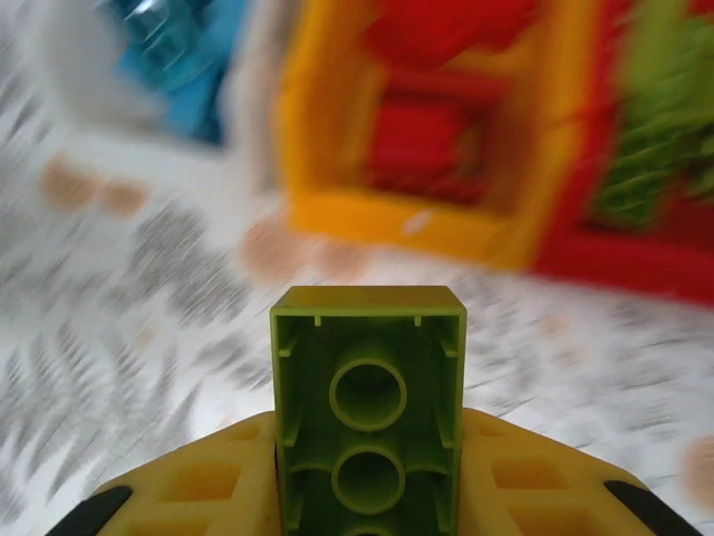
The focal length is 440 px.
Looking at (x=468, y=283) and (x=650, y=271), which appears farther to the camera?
(x=468, y=283)

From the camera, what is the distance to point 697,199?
222 mm

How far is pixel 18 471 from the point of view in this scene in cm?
25.6

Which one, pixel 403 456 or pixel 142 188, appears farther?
pixel 142 188

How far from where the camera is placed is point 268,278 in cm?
25.4

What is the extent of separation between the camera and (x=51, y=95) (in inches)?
8.56

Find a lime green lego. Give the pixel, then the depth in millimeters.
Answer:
[368, 380], 91 millimeters

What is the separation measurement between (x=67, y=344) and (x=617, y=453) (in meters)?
0.317

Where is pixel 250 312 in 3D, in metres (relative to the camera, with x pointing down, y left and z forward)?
(0.026, 0.064, 0.253)

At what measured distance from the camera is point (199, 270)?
0.854 ft

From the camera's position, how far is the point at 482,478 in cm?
6.6

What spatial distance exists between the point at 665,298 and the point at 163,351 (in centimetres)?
26.6

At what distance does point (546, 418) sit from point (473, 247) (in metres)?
0.100

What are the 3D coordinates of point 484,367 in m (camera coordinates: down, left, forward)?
(0.054, -0.067, 0.233)

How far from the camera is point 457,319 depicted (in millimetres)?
76

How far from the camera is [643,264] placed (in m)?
0.190

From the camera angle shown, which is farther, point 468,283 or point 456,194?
point 468,283

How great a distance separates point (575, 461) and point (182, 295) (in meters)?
0.237
